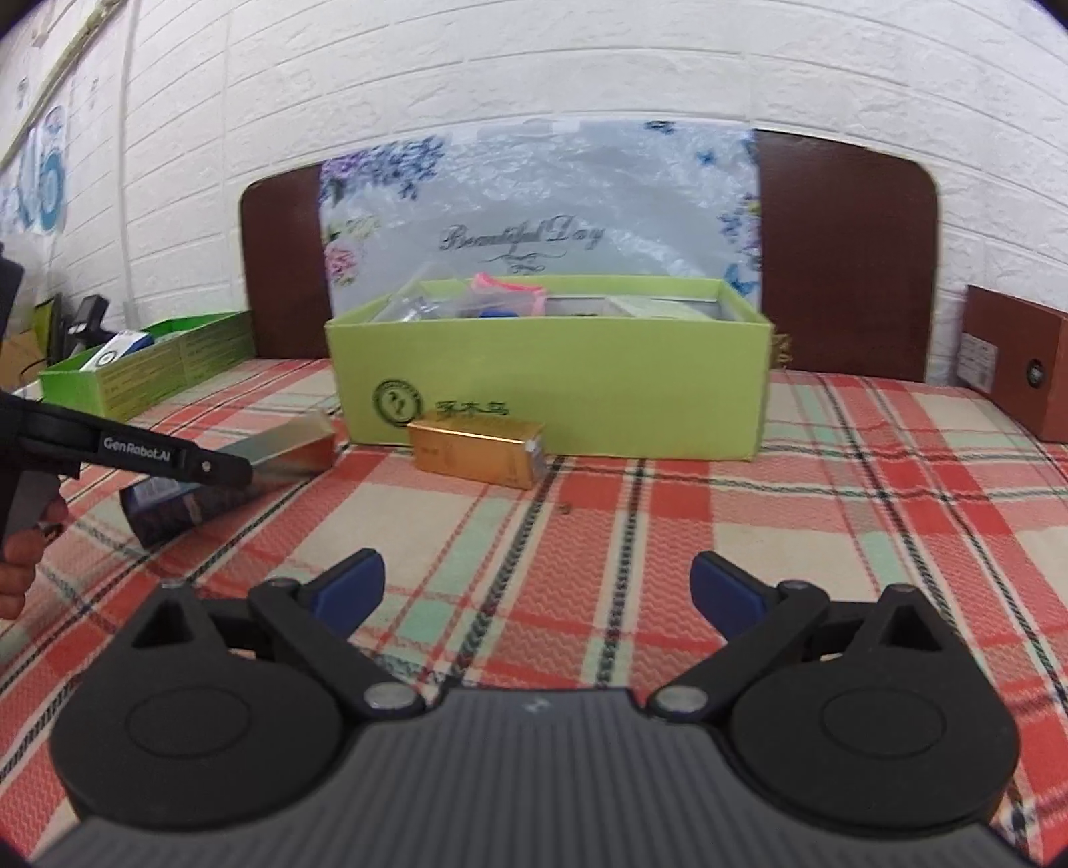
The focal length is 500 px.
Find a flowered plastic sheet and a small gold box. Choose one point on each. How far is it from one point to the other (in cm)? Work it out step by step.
Flowered plastic sheet: pixel (534, 213), depth ~ 45.4 cm
Small gold box: pixel (477, 452), depth ~ 27.3 cm
Difference in the image plane ~ 22.7 cm
Depth difference = 45.4 - 27.3 = 18.1 cm
Total distance = sqrt(difference in the image plane**2 + depth difference**2) = sqrt(22.7**2 + 18.1**2) = 29.0 cm
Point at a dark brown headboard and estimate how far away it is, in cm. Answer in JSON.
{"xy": [848, 254], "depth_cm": 38.7}
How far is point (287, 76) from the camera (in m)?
0.465
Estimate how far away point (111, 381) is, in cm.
38.1
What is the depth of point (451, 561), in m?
0.215
